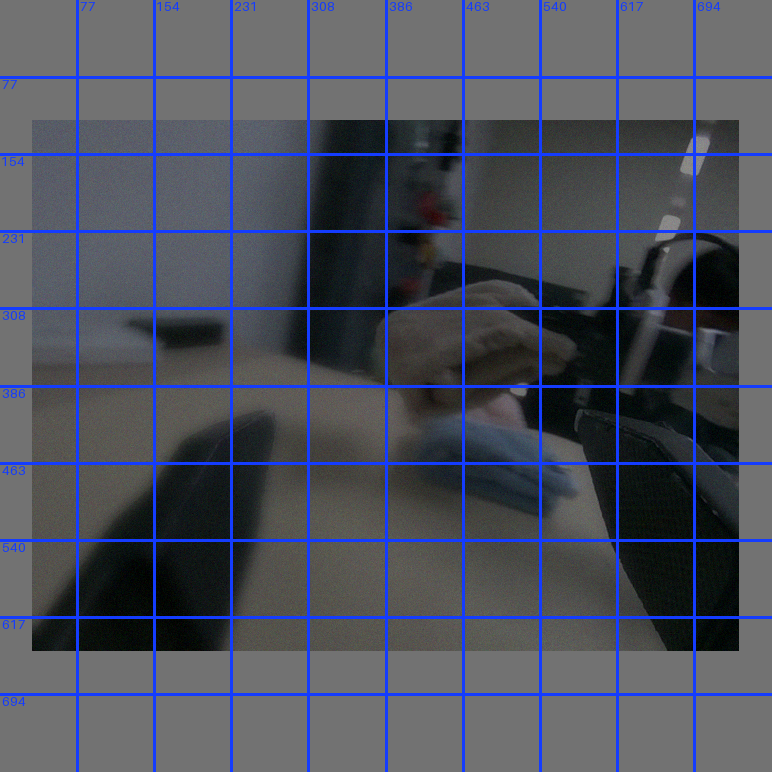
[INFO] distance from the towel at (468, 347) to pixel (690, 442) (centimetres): 26.5
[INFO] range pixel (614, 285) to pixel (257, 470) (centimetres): 32.6
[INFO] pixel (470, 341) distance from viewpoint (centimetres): 33.6
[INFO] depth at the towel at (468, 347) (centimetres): 33.5
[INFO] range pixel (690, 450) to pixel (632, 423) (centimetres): 1.3
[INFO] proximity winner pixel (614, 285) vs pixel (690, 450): pixel (690, 450)
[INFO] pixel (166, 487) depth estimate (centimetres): 6.5
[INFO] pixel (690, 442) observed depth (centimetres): 7.3
